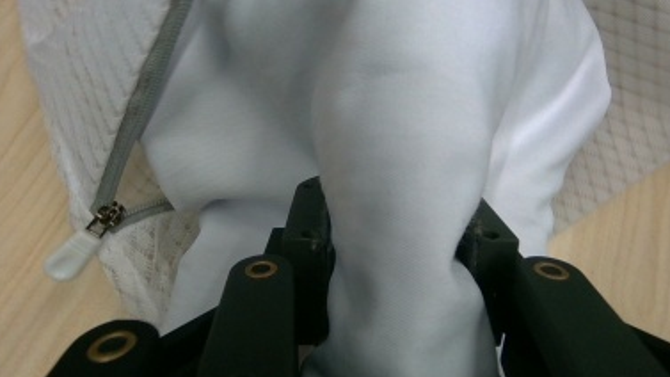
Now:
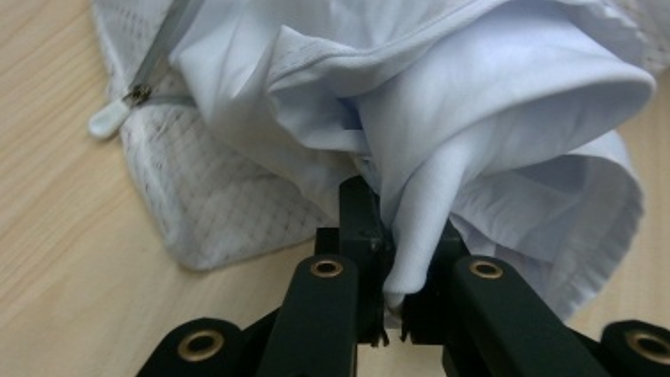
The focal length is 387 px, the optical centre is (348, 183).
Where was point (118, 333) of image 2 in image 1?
out of view
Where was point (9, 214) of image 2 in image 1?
[25, 371]
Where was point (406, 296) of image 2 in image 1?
moved
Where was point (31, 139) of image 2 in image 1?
[30, 271]
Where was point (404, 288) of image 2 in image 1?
moved
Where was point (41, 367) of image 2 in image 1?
out of view
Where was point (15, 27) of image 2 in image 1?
out of view
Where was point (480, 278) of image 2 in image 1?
on the gripper
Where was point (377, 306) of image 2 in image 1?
on the gripper
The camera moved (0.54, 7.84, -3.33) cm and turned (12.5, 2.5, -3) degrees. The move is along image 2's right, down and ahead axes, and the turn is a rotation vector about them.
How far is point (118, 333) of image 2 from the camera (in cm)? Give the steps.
In image 1: out of view, so can't triangulate
Depth by eye ≈ 13.5 cm
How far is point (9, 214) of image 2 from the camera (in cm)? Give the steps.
In image 1: (25, 371)
Lens distortion: small
With the camera's turn undone = (25, 371) rotated by (-12.5, -2.5, 3) degrees = (-70, 479)
Parallax in y = 479 − 214 = 265 px
Pixels from centre = 479 − 183 = 296 px
Depth = (focal length × move down − pixels from centre × move ahead) ÷ parallax = (387 × 7.84 − 296 × (-3.33)) ÷ 265 = (3034.08 − (-985.68)) ÷ 265 = 4019.76 ÷ 265 = 15.2 cm
